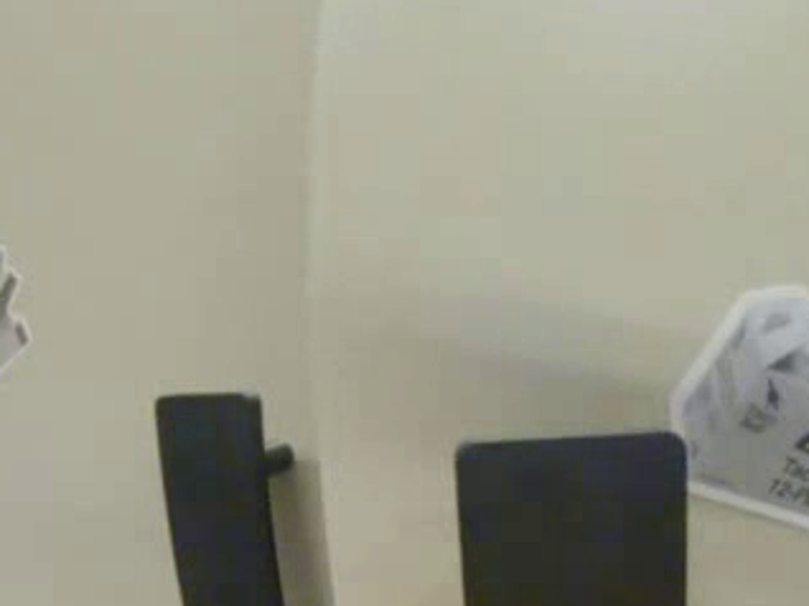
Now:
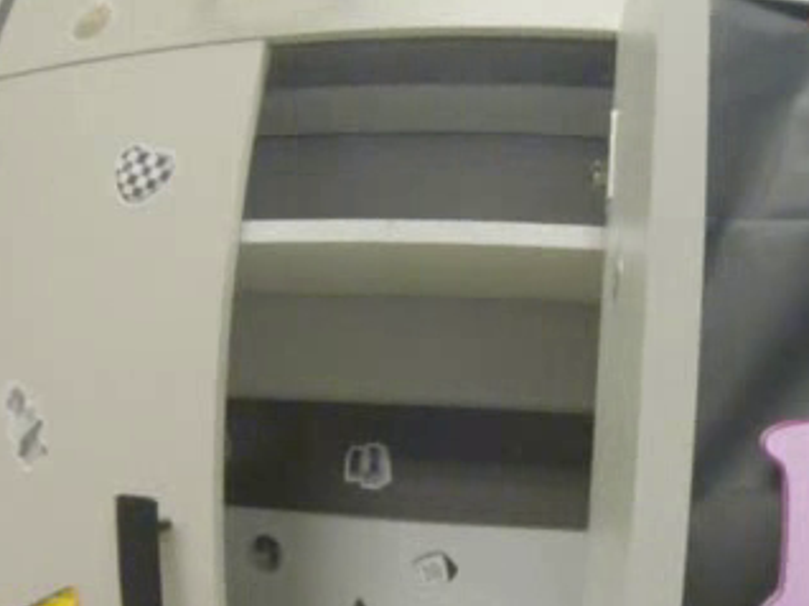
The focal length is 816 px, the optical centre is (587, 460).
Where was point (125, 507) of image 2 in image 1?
[179, 421]
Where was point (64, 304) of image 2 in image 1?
[65, 55]
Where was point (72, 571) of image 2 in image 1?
[105, 577]
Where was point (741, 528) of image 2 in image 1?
out of view
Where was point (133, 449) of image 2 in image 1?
[208, 303]
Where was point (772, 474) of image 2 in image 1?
out of view
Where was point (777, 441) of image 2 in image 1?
out of view
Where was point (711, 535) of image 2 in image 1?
out of view
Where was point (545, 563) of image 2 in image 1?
out of view
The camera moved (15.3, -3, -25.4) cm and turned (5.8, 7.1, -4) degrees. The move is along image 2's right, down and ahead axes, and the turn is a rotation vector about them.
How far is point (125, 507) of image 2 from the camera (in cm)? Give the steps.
Same point in image 1: (179, 421)
Lens distortion: too large to triangulate
Depth by eye ≈ 42.5 cm
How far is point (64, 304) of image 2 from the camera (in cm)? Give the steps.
Same point in image 1: (65, 55)
Lens distortion: too large to triangulate
Depth by eye ≈ 44.5 cm
